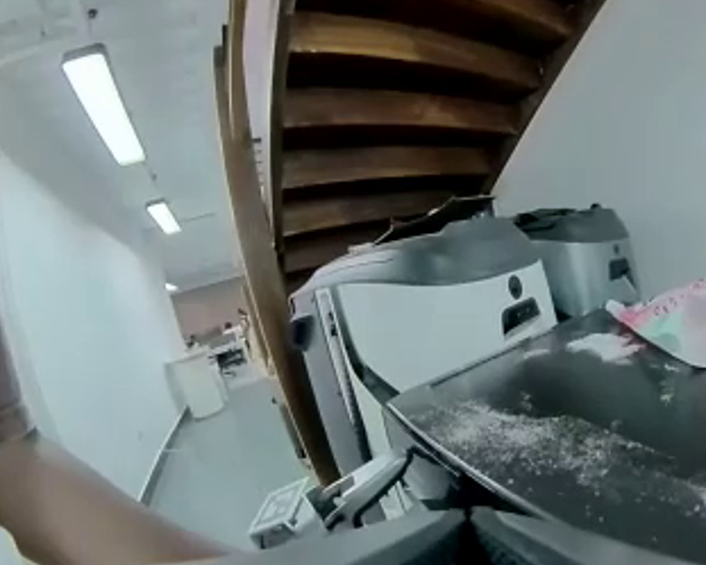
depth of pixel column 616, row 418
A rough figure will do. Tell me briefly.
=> Looks like 20 cm.
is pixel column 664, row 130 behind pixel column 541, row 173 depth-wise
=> Nope.
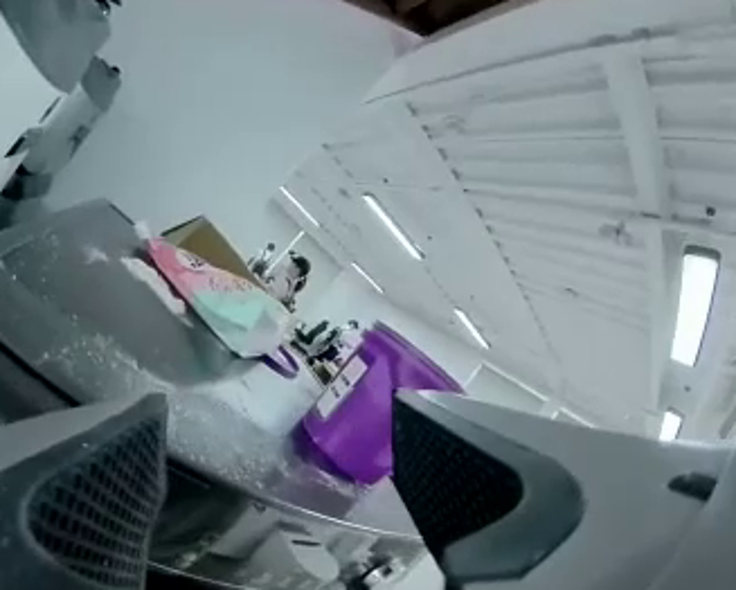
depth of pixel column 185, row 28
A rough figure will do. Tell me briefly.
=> Looks like 97 cm.
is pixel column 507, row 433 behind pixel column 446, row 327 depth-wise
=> Nope.
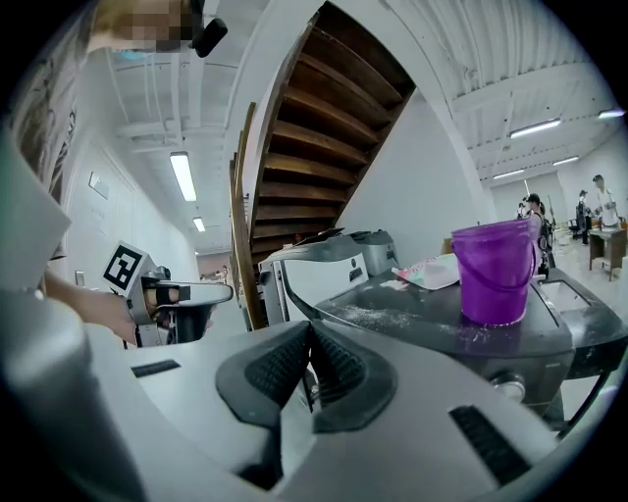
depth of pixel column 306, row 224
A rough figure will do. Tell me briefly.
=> Looks like 200 cm.
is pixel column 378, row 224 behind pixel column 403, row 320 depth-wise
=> Yep.
